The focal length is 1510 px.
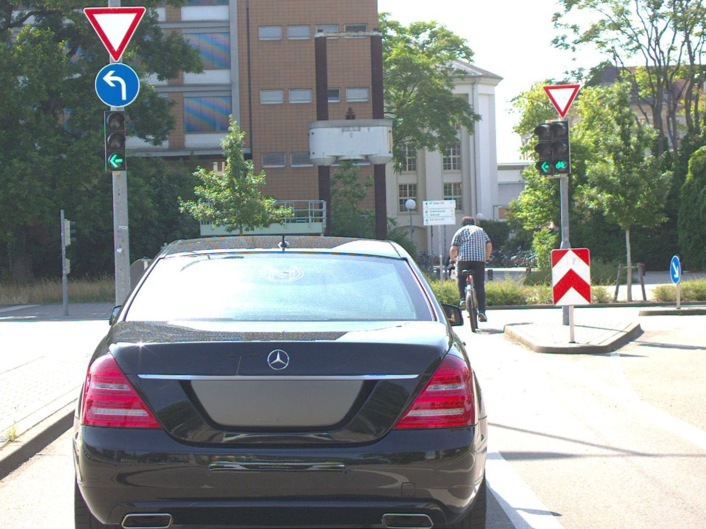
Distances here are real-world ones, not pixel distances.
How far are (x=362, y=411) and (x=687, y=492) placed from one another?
383cm

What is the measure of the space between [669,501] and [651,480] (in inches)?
32.0

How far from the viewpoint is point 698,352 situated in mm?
19889

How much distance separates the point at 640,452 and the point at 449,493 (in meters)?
5.22

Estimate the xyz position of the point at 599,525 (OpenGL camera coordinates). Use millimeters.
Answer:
(1320, -1387, -8111)

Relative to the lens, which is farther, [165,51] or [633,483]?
[165,51]

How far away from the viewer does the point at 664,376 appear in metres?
16.8

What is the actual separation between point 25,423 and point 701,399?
666 cm

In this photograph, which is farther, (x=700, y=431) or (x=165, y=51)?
(x=165, y=51)

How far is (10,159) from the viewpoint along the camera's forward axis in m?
58.6

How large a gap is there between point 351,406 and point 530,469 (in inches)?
172

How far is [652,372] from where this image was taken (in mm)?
17341

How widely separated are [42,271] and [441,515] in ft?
194

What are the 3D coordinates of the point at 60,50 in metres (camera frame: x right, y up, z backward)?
(-11.48, 8.35, -59.21)

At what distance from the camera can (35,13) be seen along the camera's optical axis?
72355 mm

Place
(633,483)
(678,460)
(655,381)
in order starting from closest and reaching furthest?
(633,483), (678,460), (655,381)

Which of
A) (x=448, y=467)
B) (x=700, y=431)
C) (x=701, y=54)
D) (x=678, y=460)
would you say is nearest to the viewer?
(x=448, y=467)

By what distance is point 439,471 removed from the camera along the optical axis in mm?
5960

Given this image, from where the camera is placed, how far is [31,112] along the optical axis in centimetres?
5815

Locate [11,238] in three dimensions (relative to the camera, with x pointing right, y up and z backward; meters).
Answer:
(-16.04, 1.23, -70.67)

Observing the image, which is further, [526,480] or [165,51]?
[165,51]

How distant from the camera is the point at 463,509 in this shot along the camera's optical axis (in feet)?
18.9

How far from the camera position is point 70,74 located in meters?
58.8
